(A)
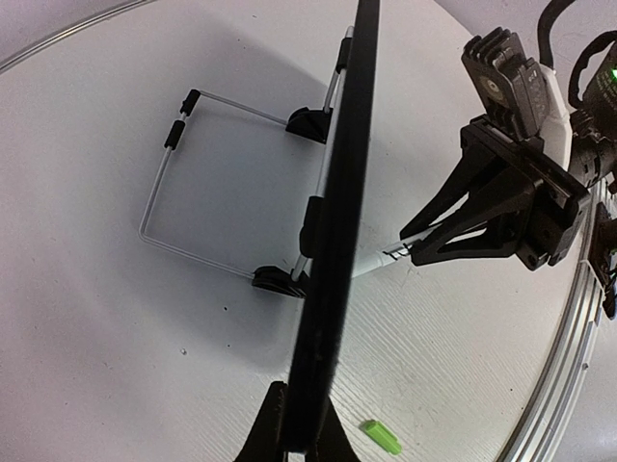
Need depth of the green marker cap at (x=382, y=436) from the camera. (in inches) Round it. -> approximately 9 inches
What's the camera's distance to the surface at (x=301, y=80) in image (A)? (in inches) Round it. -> approximately 14 inches
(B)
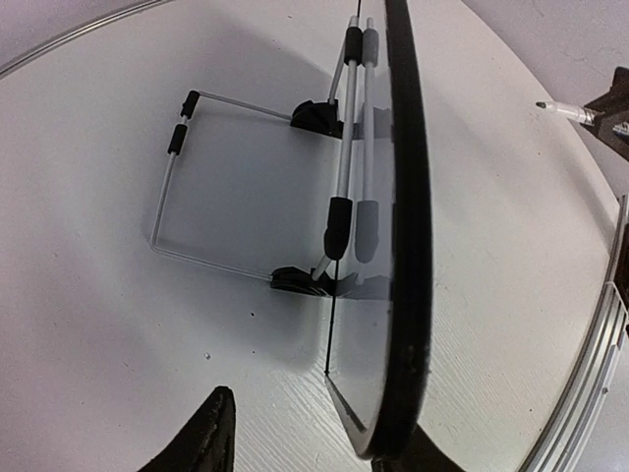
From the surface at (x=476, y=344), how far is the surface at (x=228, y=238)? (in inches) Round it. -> approximately 10 inches
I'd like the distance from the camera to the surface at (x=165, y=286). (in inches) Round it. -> approximately 9 inches
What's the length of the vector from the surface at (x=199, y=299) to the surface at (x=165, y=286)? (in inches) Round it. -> approximately 1 inch
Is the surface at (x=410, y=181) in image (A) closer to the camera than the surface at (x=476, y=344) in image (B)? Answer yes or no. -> no
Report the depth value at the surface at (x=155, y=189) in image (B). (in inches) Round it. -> approximately 10 inches
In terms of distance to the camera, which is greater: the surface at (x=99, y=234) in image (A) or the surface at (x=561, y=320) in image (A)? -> the surface at (x=561, y=320) in image (A)
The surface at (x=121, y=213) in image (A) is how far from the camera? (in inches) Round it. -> approximately 10 inches
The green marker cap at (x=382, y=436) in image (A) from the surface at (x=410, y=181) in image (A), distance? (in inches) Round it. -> approximately 10 inches
